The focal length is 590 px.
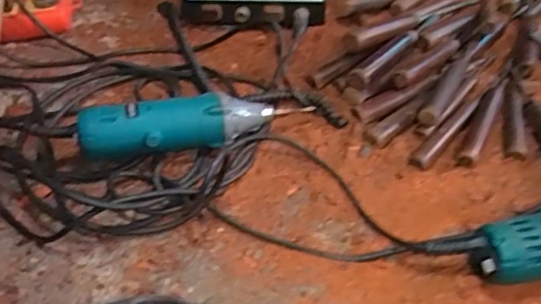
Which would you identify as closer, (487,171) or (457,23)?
(487,171)

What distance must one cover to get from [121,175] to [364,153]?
246mm

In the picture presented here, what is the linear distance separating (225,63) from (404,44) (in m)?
0.213

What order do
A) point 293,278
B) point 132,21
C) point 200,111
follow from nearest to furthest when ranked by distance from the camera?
1. point 293,278
2. point 200,111
3. point 132,21

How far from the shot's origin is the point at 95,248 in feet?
1.757

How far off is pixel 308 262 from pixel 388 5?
0.411 meters

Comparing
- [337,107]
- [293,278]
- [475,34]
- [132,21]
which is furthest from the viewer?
[132,21]

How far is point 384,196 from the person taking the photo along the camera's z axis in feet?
1.859

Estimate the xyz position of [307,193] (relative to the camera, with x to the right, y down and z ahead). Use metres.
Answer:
(0.036, 0.041, 0.575)

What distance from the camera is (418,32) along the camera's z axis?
69.9 centimetres

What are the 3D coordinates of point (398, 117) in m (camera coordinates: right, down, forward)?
(0.133, -0.036, 0.619)

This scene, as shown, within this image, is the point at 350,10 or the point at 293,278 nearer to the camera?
the point at 293,278

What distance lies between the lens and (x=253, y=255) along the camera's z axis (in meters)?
0.524

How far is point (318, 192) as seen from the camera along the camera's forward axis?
1.881ft

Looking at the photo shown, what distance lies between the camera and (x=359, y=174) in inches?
23.31

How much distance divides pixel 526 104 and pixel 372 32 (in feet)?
0.602

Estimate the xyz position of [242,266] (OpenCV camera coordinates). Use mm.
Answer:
(-25, 100, 517)

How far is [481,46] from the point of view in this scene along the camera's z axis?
2.309ft

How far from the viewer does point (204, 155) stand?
1.970ft

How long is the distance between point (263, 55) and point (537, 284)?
0.389 meters

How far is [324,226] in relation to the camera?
1.787ft

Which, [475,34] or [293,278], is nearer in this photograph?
[293,278]

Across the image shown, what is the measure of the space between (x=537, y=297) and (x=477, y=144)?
0.172 m
